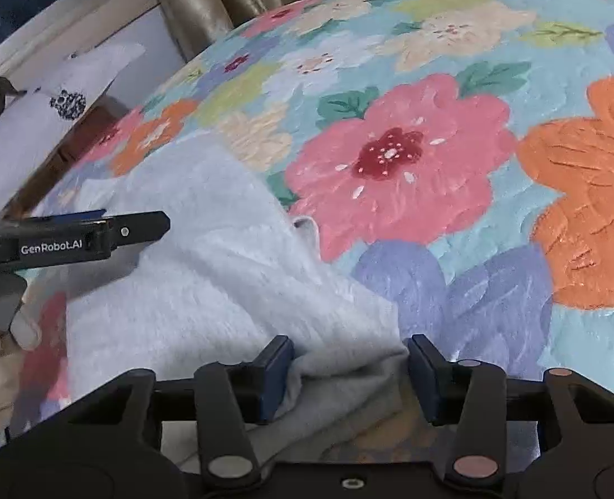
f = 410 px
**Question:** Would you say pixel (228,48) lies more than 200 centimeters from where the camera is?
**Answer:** No.

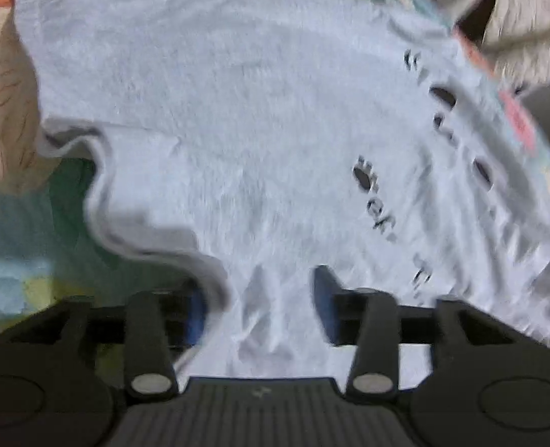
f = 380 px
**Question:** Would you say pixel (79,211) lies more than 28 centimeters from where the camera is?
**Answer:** No.

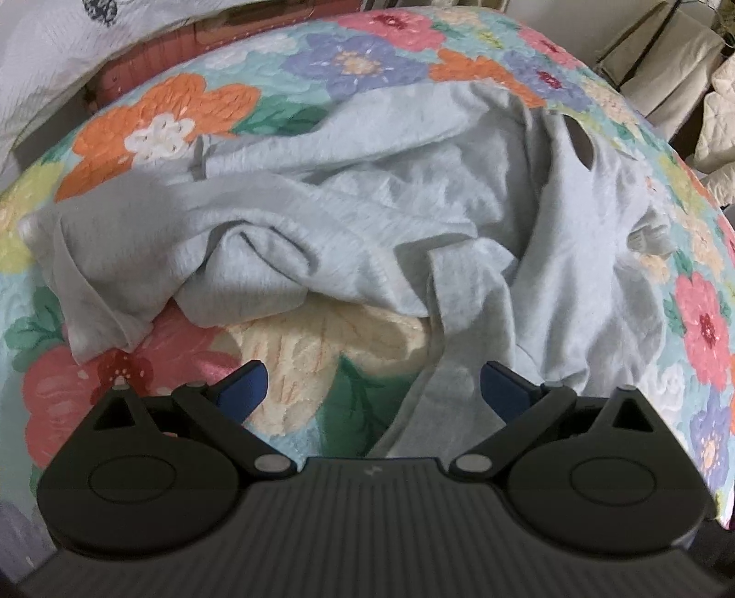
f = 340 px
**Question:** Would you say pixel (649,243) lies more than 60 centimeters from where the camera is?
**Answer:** No.

